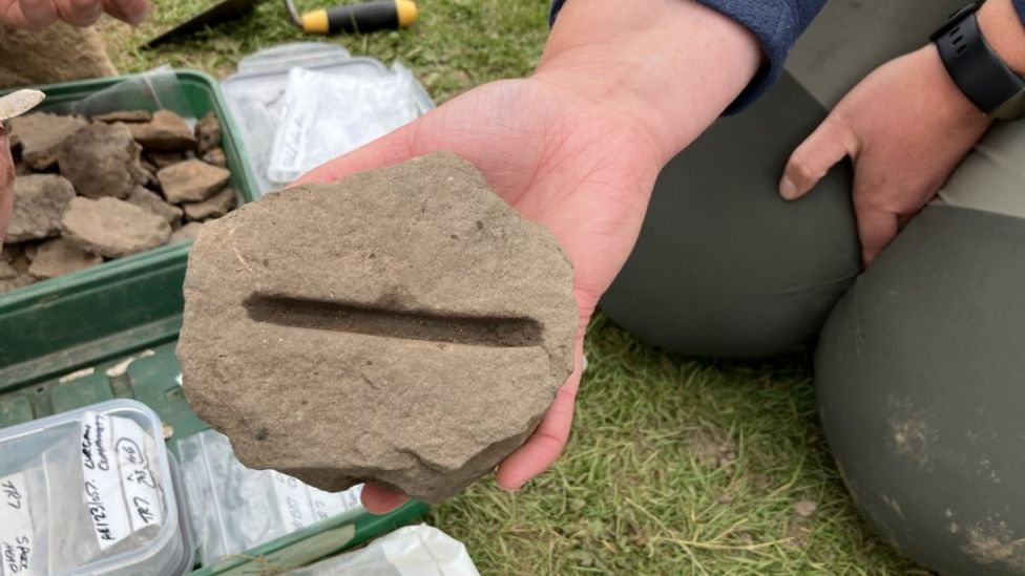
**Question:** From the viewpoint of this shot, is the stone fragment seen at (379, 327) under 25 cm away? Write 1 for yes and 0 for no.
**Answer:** 0

